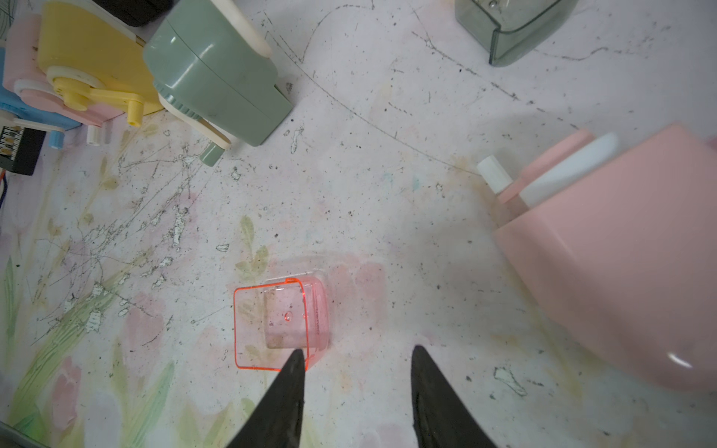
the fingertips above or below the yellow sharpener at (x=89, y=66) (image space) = below
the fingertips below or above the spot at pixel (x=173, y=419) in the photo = above
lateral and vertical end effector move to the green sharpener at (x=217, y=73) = 0.089 meters left, 0.094 meters up
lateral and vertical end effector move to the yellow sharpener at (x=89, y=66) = 0.232 meters left, 0.101 meters up
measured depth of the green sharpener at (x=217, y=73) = 0.160 meters
